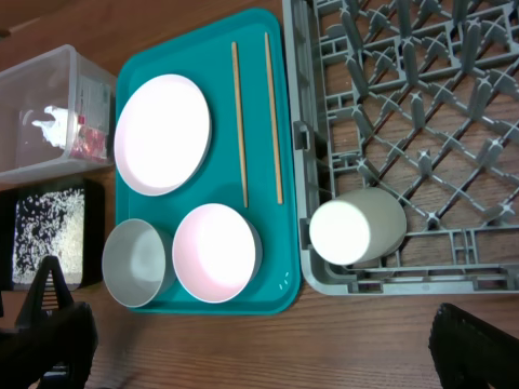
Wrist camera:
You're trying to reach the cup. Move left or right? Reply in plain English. Confirmed: right.
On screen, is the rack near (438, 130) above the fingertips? Yes.
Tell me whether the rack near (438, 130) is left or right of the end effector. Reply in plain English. From what I can see, right.
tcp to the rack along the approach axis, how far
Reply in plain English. About 0.293 metres along the axis.
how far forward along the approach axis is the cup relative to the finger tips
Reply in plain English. Approx. 0.186 metres.
